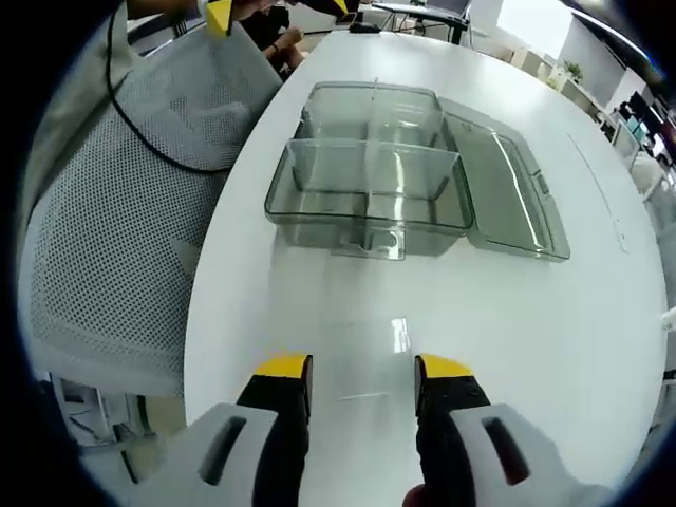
the spot at (389, 318) further than 0.2 m from cam No.
the spot at (358, 319) further than 0.3 m from cam No.
the spot at (523, 157) further than 0.087 m from cam Yes.
the spot at (338, 257) further than 0.1 m from cam Yes.
